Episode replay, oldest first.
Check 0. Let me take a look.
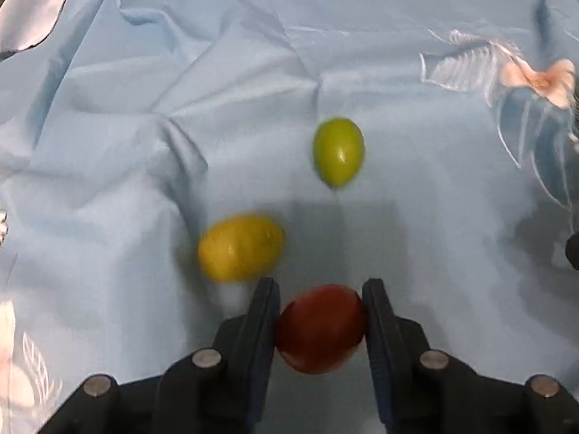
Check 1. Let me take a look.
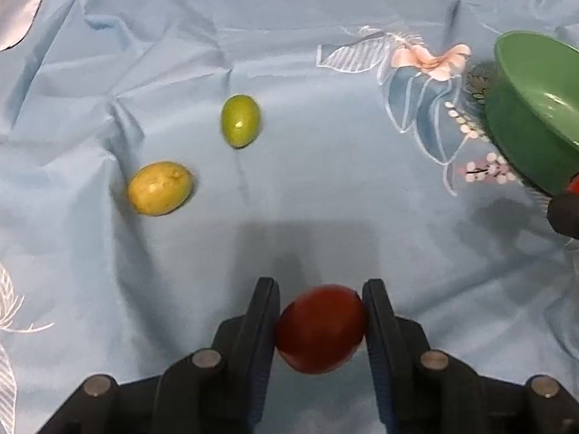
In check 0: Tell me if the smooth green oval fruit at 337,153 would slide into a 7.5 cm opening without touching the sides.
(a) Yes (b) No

(a)

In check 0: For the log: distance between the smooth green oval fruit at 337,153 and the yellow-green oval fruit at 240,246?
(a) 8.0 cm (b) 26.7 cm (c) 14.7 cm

(a)

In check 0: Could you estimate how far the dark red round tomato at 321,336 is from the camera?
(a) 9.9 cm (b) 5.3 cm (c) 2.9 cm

(a)

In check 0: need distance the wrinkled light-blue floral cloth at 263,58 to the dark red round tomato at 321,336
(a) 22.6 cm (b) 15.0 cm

(a)

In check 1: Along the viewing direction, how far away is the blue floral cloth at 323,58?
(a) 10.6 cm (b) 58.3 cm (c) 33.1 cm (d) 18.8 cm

(c)

